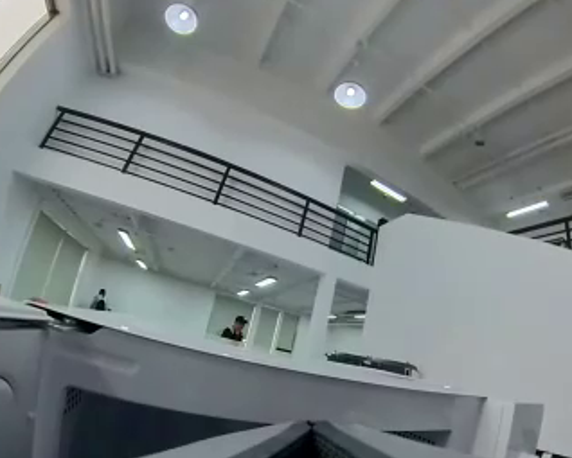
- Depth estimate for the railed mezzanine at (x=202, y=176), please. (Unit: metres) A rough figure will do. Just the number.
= 4.32
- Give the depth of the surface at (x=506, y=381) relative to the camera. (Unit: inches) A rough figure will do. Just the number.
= 72
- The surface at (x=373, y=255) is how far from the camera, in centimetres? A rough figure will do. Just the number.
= 499
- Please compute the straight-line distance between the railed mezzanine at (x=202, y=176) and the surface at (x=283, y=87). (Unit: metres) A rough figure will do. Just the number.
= 2.56
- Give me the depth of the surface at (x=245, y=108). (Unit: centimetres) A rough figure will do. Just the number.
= 498
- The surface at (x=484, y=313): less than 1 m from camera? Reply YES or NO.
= NO
